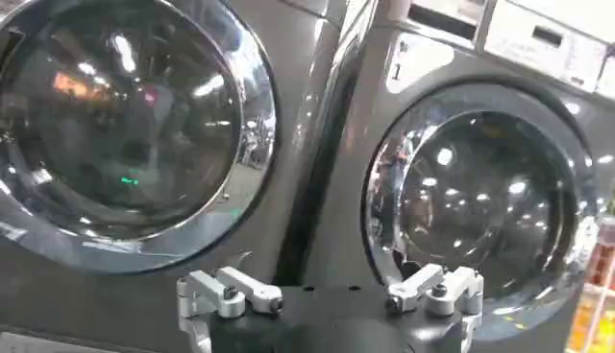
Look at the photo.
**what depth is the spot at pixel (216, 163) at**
About 0.579 m.

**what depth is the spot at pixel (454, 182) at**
About 0.657 m.

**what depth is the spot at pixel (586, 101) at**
About 0.637 m.

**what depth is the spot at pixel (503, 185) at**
About 0.674 m.

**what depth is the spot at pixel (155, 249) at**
About 0.536 m.

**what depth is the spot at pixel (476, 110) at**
About 0.606 m.

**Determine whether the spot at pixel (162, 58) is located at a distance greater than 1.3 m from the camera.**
No.

